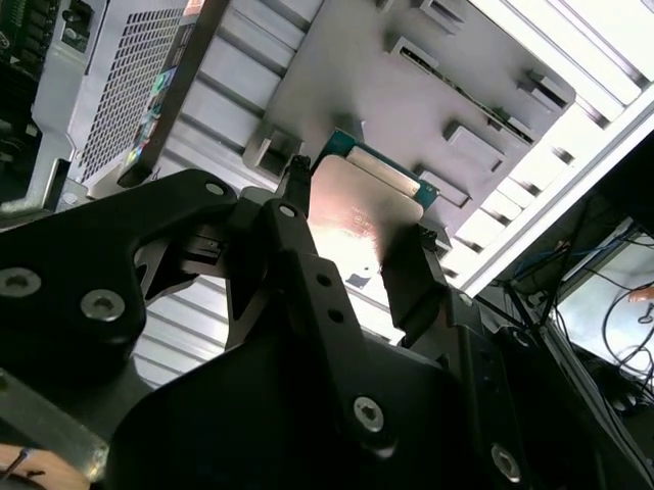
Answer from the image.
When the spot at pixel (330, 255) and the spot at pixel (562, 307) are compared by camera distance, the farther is the spot at pixel (562, 307).
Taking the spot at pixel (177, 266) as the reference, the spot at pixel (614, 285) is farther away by 1.223 m.
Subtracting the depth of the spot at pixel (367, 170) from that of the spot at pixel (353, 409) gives -0.076 m.
